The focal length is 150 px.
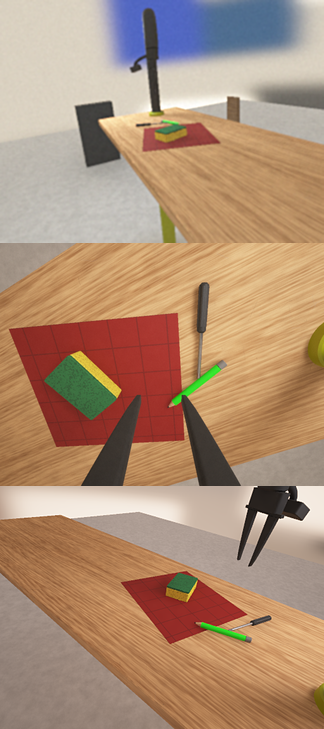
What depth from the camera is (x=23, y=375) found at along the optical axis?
0.282 meters

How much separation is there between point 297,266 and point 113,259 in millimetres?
271

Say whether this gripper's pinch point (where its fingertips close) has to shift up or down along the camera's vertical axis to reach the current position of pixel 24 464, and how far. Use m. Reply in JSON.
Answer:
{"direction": "down", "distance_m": 0.216}

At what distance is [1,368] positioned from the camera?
0.279 meters

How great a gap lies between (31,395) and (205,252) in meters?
0.405

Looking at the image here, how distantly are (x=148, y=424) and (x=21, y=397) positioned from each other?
10.33 inches

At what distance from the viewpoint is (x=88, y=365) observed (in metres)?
0.252

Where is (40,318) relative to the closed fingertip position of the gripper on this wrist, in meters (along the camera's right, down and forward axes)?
(-0.205, -0.105, 0.130)

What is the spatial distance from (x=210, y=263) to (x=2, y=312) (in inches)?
13.61

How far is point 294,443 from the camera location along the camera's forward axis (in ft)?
1.043

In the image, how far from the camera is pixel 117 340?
0.256 metres

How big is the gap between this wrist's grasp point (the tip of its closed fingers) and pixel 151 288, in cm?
18.4

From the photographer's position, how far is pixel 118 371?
0.901ft

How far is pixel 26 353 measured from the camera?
0.268 m

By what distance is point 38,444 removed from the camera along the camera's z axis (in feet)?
1.103

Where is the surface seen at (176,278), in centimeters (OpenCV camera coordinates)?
(2.3, -13.2, 22.4)

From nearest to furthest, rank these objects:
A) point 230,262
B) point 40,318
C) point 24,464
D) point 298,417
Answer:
1. point 230,262
2. point 40,318
3. point 298,417
4. point 24,464

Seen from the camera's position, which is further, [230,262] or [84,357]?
[84,357]

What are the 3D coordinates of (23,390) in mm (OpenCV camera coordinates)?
(-277, 52, 293)

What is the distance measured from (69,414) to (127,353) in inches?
7.26

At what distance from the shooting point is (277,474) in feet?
5.212

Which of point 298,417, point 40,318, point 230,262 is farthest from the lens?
point 298,417

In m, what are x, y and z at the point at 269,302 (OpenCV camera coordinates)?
(0.170, -0.097, 0.232)

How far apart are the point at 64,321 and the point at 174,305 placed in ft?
0.609

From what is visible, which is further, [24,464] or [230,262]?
[24,464]

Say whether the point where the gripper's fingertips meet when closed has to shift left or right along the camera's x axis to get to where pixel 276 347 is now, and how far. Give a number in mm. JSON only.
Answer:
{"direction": "right", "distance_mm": 197}

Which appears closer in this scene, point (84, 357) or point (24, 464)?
point (84, 357)
